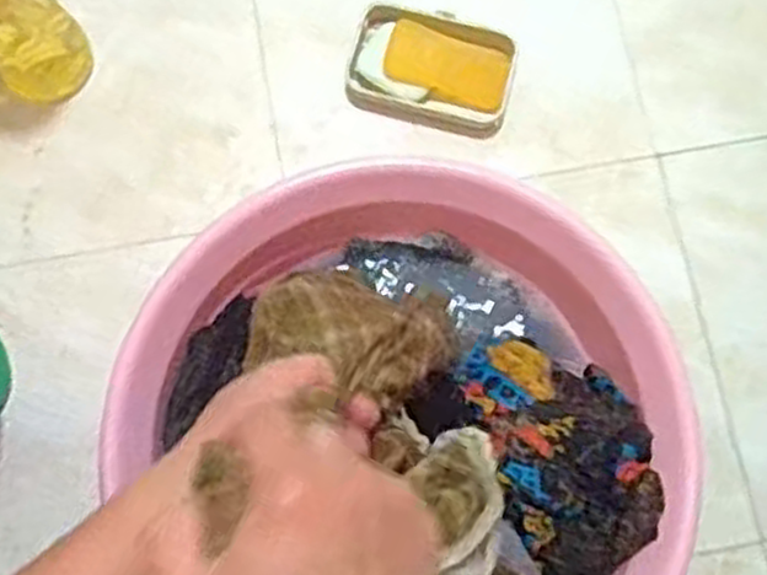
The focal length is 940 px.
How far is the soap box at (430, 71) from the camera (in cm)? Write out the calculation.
Endpoints: (353, 50), (510, 90)
Physical size ~ 13.2 cm
Apparent size = sqrt((510 - 353)**2 + (90 - 50)**2) = 162 px
Distance = focal length * physical size / apparent size = 940 * 13.2 / 162 = 76.6 cm
